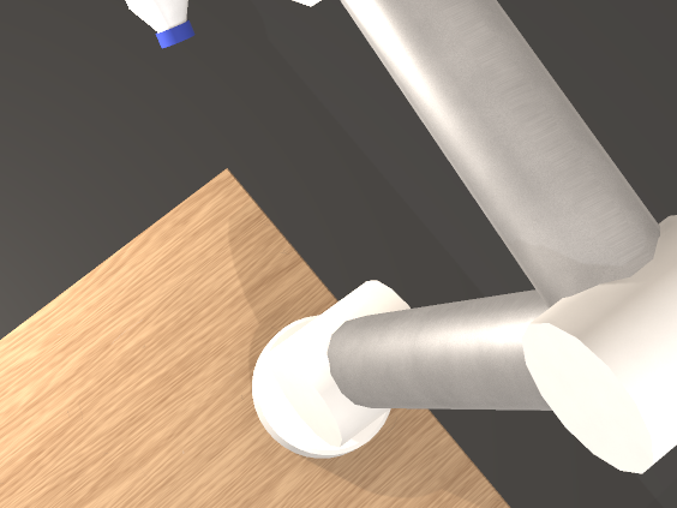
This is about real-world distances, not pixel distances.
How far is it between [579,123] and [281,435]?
658 mm

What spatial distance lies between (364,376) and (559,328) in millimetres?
424

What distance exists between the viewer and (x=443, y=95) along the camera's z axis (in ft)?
3.048

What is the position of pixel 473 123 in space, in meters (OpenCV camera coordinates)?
(0.082, -0.079, 0.918)

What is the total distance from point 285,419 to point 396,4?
64.0 centimetres

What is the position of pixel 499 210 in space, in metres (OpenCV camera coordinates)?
(0.097, -0.026, 0.916)

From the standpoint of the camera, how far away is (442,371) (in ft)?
3.627

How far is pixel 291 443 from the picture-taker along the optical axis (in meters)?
1.492

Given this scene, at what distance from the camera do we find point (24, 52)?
234.6 centimetres

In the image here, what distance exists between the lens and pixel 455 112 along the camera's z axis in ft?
3.034

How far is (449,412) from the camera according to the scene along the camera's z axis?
2354 mm

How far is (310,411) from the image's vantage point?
139.1 centimetres

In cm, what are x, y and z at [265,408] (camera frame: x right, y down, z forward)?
(-7.1, 15.2, 149.2)

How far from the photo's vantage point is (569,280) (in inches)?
34.90

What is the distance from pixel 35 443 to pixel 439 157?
44.85 inches

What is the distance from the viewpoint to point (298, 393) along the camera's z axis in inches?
54.66
